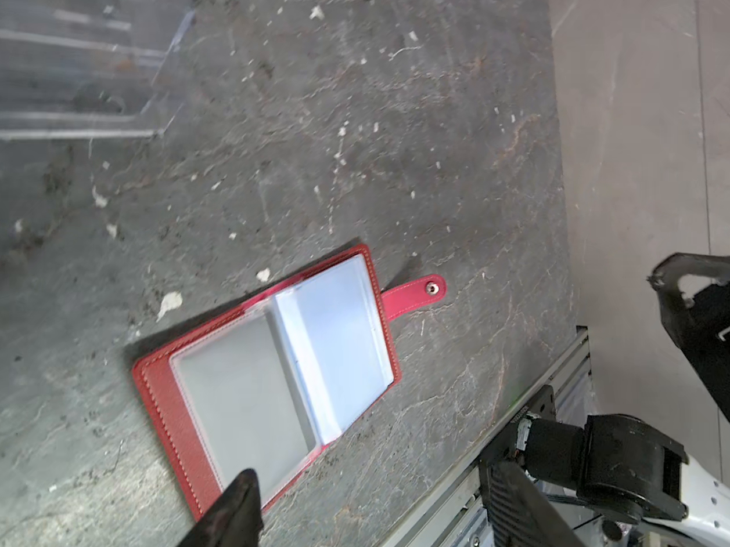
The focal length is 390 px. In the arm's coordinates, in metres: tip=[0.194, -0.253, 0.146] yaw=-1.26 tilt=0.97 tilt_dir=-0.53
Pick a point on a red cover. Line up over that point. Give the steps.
Red cover: pixel (154, 378)
Where the gripper would land: (173, 413)
Gap right in the image ≈ -0.009 m
Gap up in the image ≈ 0.015 m
Image right, in the arm's axes = (cos(yaw), sin(yaw)) = (cos(-1.26), sin(-1.26)) = (0.306, -0.952)
Image up, in the arm's axes = (-sin(yaw), cos(yaw)) = (0.952, 0.306)
Move = gap right * image right + gap up * image up = -0.009 * (0.306, -0.952) + 0.015 * (0.952, 0.306) = (0.012, 0.013) m
New position = tip + move = (0.194, -0.253) + (0.012, 0.013) = (0.206, -0.240) m
Length of the move = sqrt(0.012^2 + 0.013^2) = 0.018 m
Already lined up (within 0.02 m)? 0.018 < 0.02, so yes
